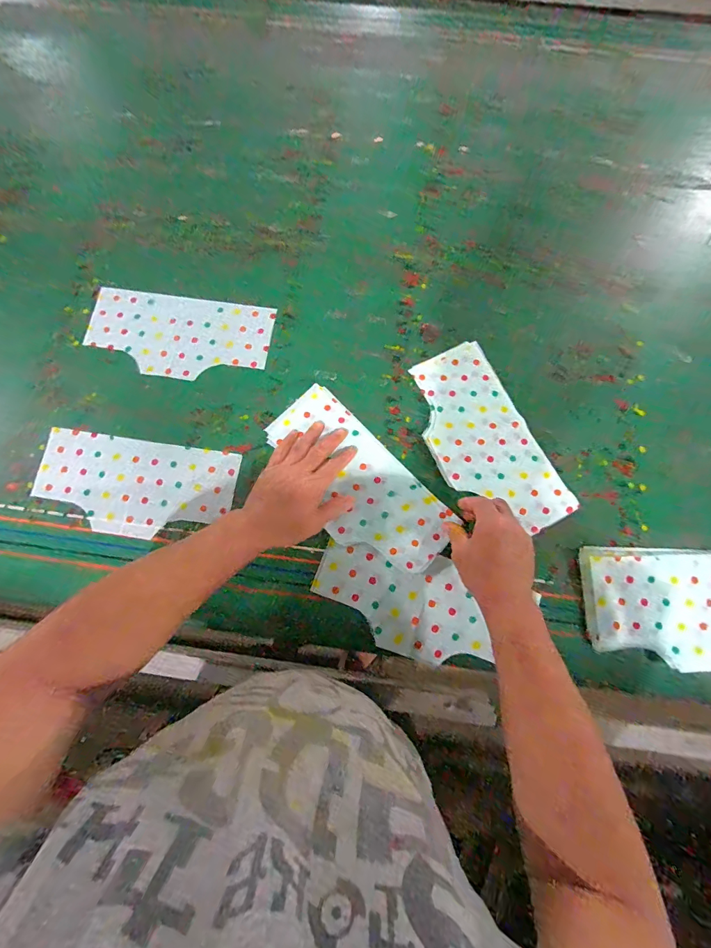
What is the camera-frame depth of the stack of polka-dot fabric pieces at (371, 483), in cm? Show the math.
Opposite edges: (280, 414), (430, 563)
Actual span parallel to the image plane ≈ 29.8 cm
Span in pixels = √((430 - 280)² + (563 - 414)²) = 211 px
Focal length ≈ 390 px
Distance = focal length × actual span / span in pixels = 390 × 29.8 / 211 = 55.1 cm
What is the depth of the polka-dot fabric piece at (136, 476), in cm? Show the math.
Opposite edges: (36, 472), (233, 501)
Actual span parallel to the image plane ≈ 28.4 cm
Span in pixels = √((233 - 36)² + (501 - 472)²) = 199 px
Distance = focal length × actual span / span in pixels = 390 × 28.4 / 199 = 55.7 cm
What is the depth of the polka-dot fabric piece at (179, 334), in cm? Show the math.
Opposite edges: (87, 325), (268, 350)
Actual span parallel to the image plane ≈ 28.3 cm
Span in pixels = √((268 - 87)² + (350 - 325)²) = 183 px
Distance = focal length × actual span / span in pixels = 390 × 28.3 / 183 = 60.3 cm
